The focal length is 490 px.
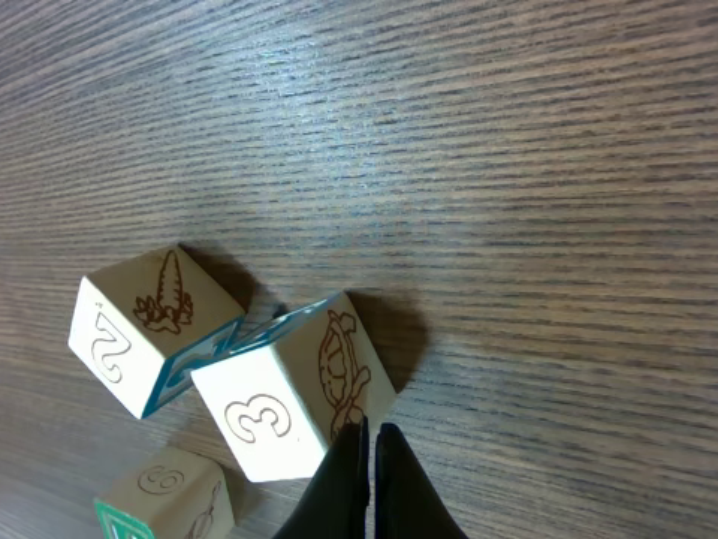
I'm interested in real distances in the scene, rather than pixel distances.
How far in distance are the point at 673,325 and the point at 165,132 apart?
12.6cm

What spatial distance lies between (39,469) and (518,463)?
25.6 centimetres

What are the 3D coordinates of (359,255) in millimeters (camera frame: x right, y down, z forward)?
(0, -3, 113)

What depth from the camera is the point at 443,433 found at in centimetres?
11.8

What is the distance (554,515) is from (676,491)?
2.7cm

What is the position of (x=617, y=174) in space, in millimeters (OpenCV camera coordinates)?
(44, -16, 82)

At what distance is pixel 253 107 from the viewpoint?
0.114 m

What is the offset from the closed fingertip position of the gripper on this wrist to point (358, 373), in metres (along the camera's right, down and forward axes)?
(-0.002, -0.011, 0.016)

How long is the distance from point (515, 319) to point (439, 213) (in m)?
0.027

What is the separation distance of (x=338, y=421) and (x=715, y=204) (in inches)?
3.13

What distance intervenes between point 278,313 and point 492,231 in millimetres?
63

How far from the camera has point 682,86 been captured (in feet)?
0.241

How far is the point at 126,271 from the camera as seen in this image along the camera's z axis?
0.412 feet

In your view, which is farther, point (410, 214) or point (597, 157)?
point (410, 214)

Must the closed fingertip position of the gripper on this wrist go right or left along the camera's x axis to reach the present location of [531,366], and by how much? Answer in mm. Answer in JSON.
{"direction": "right", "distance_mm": 34}

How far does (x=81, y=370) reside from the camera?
0.197 m

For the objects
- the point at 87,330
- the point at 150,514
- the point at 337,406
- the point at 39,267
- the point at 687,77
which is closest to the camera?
the point at 687,77

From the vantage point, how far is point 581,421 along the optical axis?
0.100 metres

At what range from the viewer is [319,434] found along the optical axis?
0.320 feet

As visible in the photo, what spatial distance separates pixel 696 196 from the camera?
7.7 centimetres

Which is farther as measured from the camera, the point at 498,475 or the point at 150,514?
the point at 150,514

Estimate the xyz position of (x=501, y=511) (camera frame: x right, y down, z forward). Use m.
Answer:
(0.035, 0.059, 0.117)

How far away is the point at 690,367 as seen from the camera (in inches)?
3.38

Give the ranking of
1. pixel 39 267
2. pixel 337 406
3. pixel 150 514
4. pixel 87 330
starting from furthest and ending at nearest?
pixel 39 267 > pixel 150 514 > pixel 87 330 > pixel 337 406

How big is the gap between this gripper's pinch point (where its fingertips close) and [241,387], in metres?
0.029

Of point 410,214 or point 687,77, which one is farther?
point 410,214

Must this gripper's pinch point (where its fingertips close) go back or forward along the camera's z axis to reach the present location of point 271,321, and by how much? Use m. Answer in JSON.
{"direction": "forward", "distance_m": 0.034}
